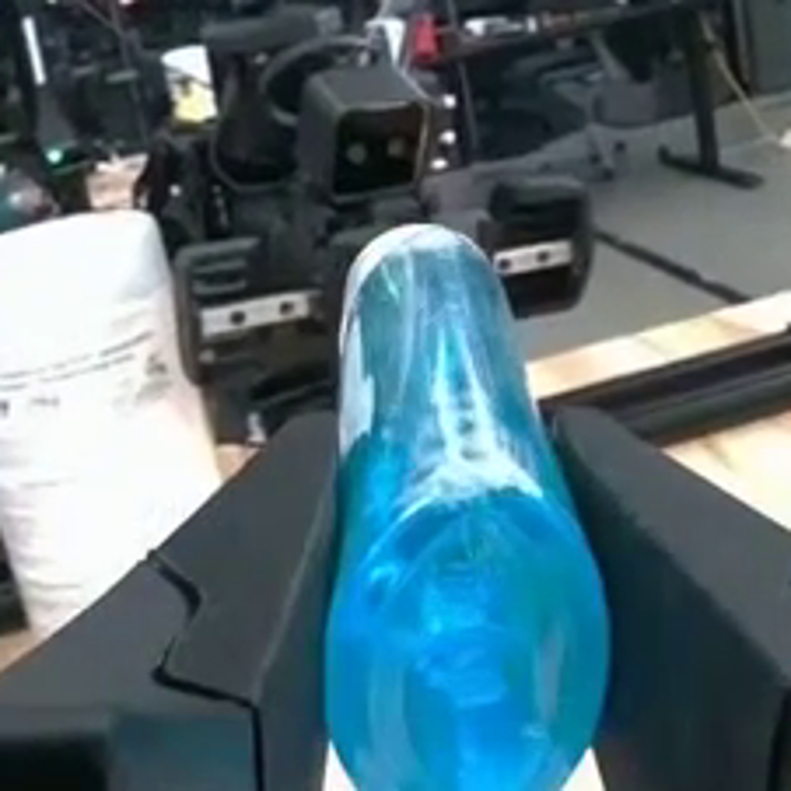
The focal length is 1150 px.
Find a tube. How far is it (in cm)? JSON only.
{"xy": [446, 547], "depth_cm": 7.8}
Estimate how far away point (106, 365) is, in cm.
48.2
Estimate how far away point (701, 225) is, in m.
4.131
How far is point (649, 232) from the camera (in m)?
4.152
